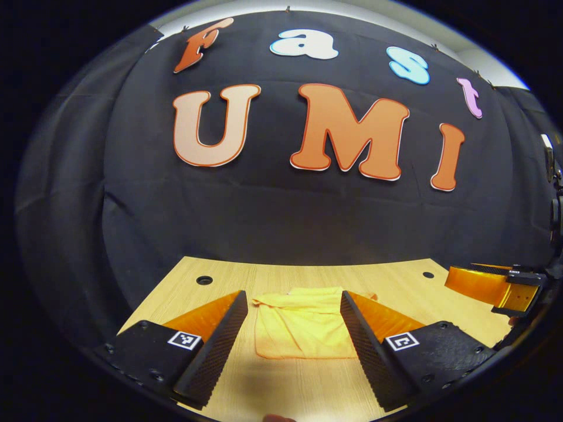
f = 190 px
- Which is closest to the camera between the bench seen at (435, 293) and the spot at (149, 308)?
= spot at (149, 308)
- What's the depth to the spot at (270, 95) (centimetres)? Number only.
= 47.7
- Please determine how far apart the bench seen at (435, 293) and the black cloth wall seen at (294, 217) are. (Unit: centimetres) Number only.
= 58.8
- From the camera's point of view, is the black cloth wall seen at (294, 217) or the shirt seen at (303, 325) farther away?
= black cloth wall
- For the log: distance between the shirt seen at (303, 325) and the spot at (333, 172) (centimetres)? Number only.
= 48.8
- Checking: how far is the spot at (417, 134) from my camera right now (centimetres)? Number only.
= 48.3
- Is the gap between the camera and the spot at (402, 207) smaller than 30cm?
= Nope
